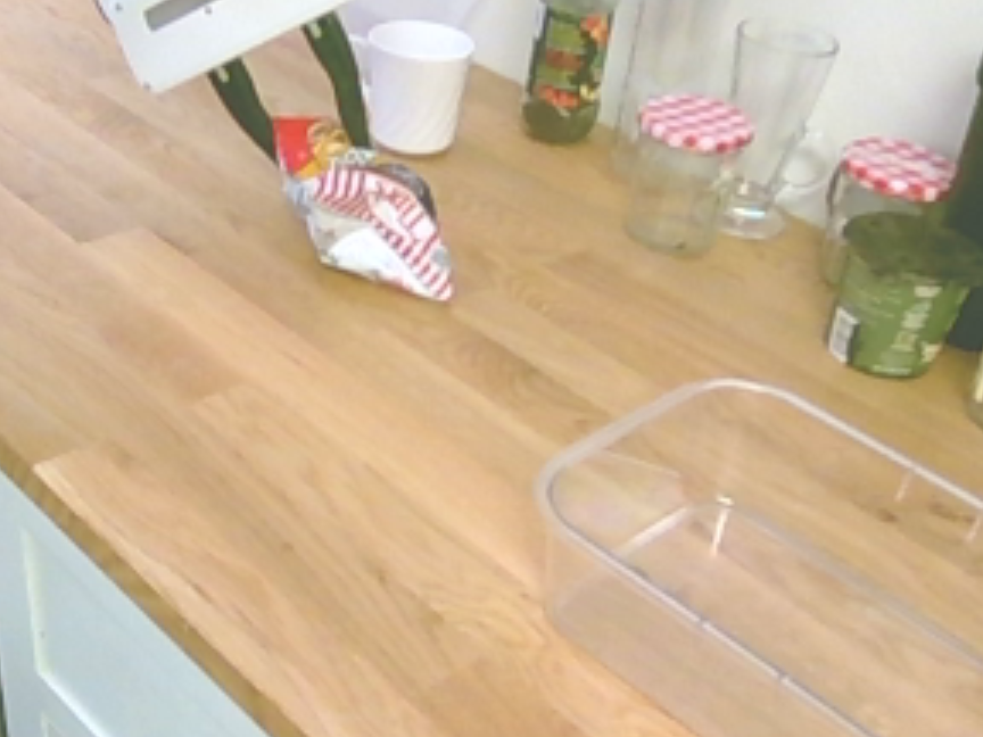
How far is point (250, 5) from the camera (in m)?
0.888
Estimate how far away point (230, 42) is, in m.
0.906
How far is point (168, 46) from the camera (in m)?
0.920
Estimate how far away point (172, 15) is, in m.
0.909
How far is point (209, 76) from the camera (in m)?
0.932
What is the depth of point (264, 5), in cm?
88.5
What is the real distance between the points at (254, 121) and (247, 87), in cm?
2.4
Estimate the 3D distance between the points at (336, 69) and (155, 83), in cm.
13.3
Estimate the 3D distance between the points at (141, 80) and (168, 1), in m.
0.061
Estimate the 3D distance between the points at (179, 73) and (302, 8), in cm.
10.6
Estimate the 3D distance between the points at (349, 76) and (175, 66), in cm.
12.4
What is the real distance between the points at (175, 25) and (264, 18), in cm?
6.6
